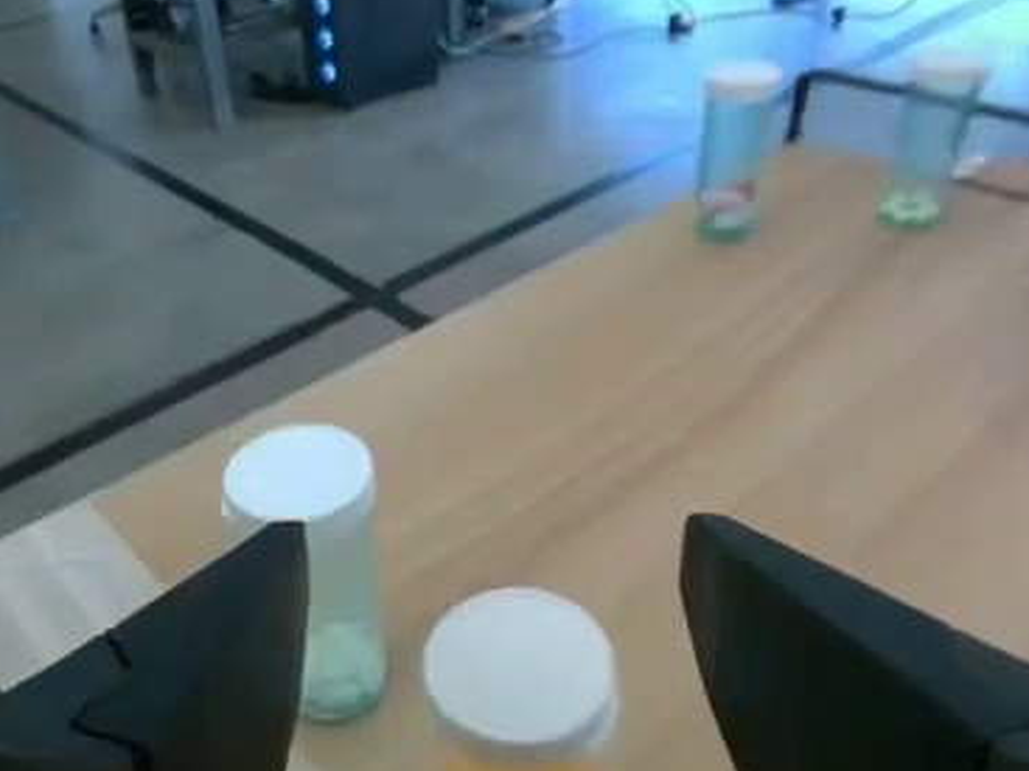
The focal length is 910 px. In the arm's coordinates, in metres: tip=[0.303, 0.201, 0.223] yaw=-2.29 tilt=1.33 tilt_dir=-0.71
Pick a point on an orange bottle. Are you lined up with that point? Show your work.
Orange bottle: pixel (517, 735)
Where the gripper would land if lowered vertically: (490, 695)
Gap right in the image ≈ 0.004 m
Gap up in the image ≈ -0.006 m
Image right, in the arm's axes = (cos(yaw), sin(yaw)) = (cos(-2.29), sin(-2.29)) = (-0.659, -0.752)
Image up, in the arm's axes = (-sin(yaw), cos(yaw)) = (0.752, -0.659)
Move = gap right * image right + gap up * image up = 0.004 * (-0.659, -0.752) + (-0.006) * (0.752, -0.659) = (-0.007, 0.001) m
Goal = tip + move = (0.303, 0.201) + (-0.007, 0.001) = (0.296, 0.202) m
Length of the move = sqrt((-0.007)^2 + 0.001^2) = 0.007 m
Lined up (within 0.02 m)? 0.007 < 0.02, so yes
